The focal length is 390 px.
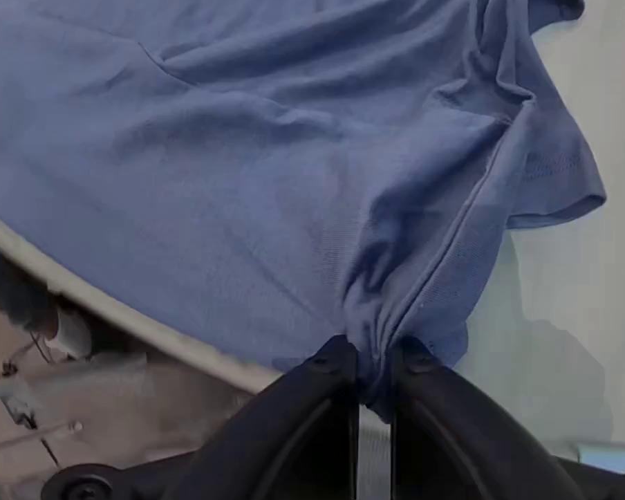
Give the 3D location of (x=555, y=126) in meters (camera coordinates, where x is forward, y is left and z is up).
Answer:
(0.145, -0.107, 0.052)

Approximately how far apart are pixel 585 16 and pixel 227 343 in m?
0.258

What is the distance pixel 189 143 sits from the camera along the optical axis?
0.595ft

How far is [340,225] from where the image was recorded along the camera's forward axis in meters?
0.155

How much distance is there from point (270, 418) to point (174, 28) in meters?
0.213

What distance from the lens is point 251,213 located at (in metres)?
0.170

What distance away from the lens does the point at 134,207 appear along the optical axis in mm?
180

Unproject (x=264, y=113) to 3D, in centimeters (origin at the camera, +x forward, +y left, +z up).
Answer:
(17.3, 2.3, 6.1)

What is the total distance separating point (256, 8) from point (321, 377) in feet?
0.647

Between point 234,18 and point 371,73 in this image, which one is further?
point 234,18

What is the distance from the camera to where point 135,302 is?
0.175 meters

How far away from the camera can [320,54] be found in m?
0.183

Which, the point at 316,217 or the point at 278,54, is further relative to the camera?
the point at 278,54

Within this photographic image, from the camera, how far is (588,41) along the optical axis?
0.519 feet

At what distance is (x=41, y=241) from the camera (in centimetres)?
18.9

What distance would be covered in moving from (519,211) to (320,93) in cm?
10.7

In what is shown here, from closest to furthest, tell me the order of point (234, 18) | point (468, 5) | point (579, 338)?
point (579, 338) < point (468, 5) < point (234, 18)

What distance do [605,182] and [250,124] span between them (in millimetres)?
172

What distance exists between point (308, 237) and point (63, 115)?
0.167m

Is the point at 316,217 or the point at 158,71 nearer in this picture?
the point at 316,217

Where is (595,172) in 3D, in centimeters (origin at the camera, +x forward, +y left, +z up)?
(14.0, -12.4, 3.0)

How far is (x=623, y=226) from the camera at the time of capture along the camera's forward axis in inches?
5.68

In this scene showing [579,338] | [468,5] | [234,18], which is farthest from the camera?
[234,18]
